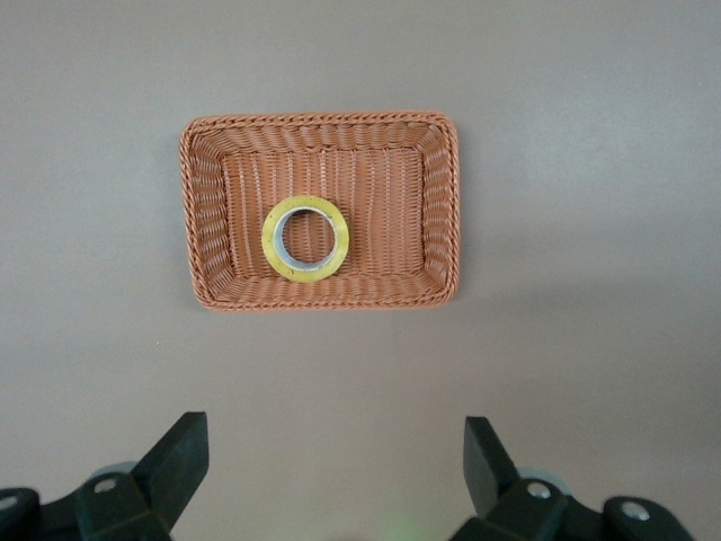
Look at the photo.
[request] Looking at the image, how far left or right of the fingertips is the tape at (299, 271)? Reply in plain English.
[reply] The TCP must translate sideways to align with the tape at (299, 271), by 75 millimeters to the left.
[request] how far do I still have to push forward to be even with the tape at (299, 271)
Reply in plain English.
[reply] Along the tool axis, the tape at (299, 271) sits beyond the tool tip by 408 millimeters.
